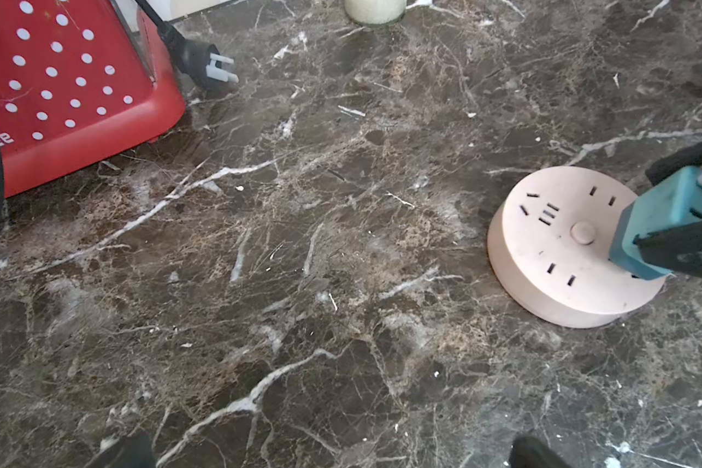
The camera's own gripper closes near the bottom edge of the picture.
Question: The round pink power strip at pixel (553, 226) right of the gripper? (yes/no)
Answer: yes

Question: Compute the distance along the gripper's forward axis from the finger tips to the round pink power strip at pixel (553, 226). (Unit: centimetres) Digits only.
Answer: 15.8

